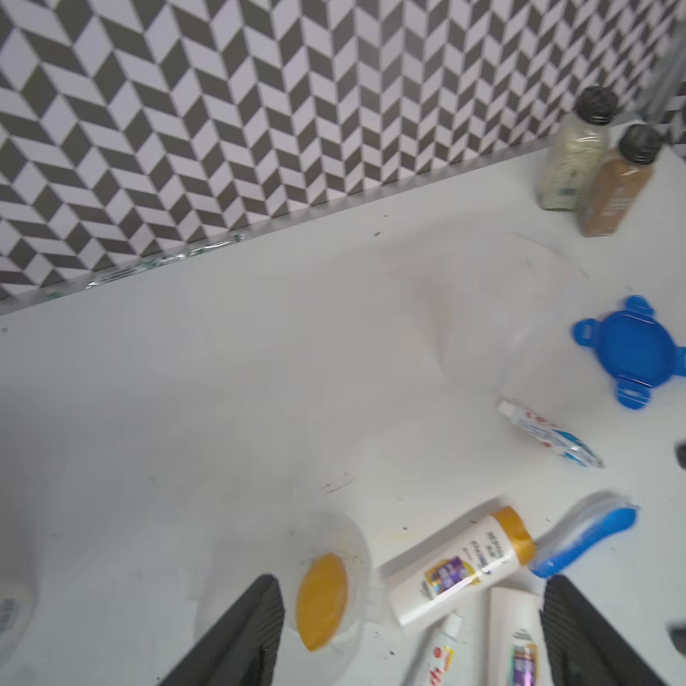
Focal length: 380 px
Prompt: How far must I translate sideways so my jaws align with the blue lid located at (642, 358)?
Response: Approximately 25.0 cm right.

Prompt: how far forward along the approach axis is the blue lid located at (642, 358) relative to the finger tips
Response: About 29.2 cm, forward only.

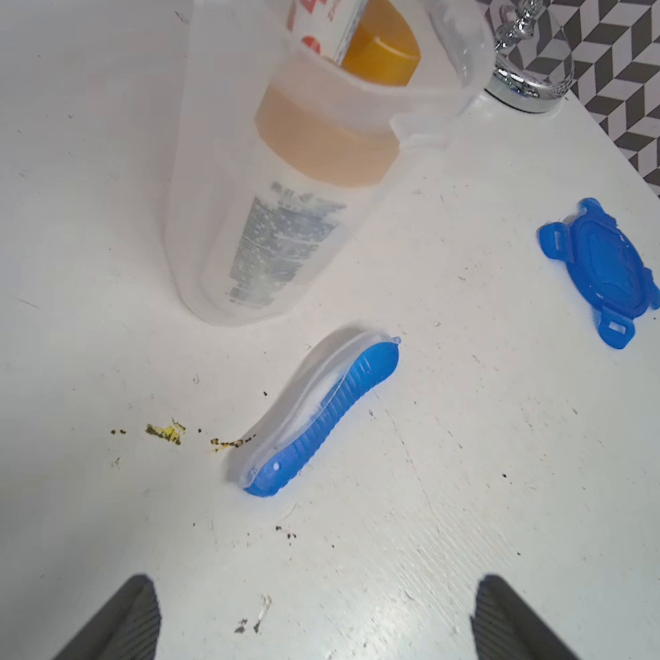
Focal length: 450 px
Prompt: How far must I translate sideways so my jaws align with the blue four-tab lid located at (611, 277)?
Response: Approximately 24.6 cm right.

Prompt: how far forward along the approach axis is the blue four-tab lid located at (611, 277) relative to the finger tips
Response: About 27.2 cm, forward only.

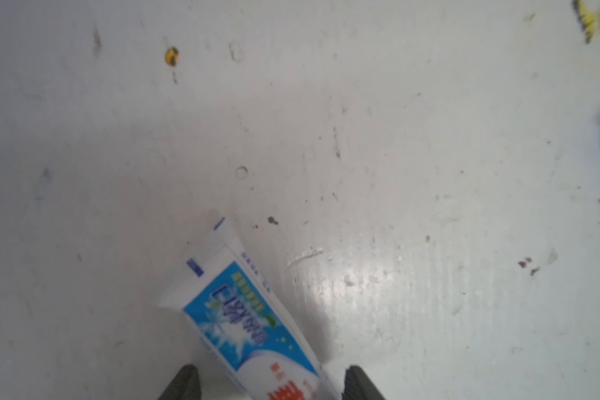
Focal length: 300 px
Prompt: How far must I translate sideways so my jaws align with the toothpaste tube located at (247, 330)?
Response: Approximately 0.3 cm left.

